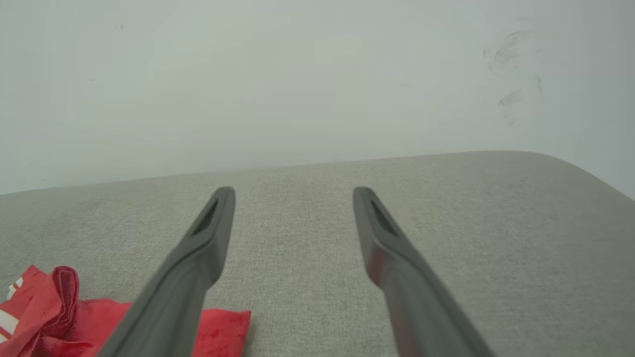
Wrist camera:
* **the point at x=172, y=76 z-depth:** 0.608 meters
* **camera-nearest of the point at x=457, y=13 and the point at x=35, y=330:** the point at x=35, y=330
* **depth of the point at x=199, y=89:** 0.618 meters
* **distance between the point at x=35, y=330 and the point at x=457, y=156:** 0.510 meters
* **the point at x=138, y=189 distance from viewpoint:** 0.459 meters
* **distance camera to the point at x=103, y=329:** 0.205 meters
* **lens-to-point at x=457, y=156 distance:** 0.469 meters
